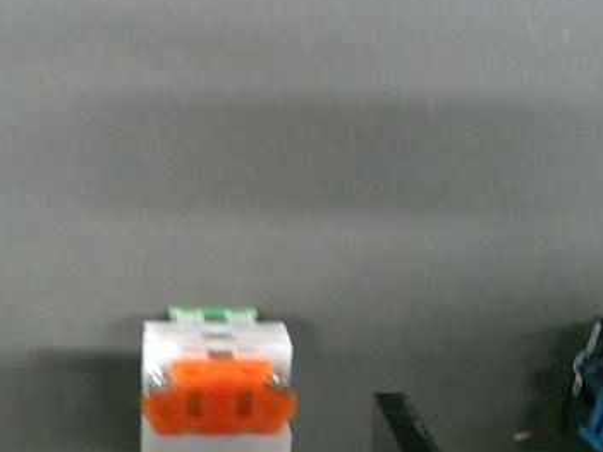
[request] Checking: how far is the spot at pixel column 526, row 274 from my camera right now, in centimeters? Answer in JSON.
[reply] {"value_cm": 19.9}
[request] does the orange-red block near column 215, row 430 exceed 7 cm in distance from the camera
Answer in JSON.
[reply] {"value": true}
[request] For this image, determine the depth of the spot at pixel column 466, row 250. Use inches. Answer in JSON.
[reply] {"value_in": 7.6}
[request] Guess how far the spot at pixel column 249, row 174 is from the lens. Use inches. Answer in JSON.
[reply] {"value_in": 6.9}
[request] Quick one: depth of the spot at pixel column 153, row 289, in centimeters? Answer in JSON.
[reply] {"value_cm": 18.0}
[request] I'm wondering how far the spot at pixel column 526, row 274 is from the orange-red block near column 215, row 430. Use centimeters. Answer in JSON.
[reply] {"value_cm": 9.9}
